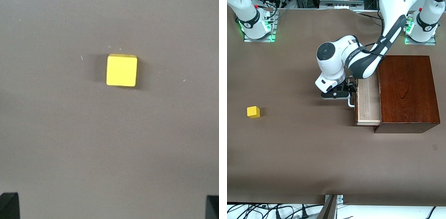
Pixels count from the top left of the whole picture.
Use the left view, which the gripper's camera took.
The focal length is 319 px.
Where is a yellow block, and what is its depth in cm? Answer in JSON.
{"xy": [120, 70], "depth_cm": 53.6}
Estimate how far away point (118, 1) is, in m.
0.560
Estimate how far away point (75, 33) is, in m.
0.572
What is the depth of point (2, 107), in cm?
60.0
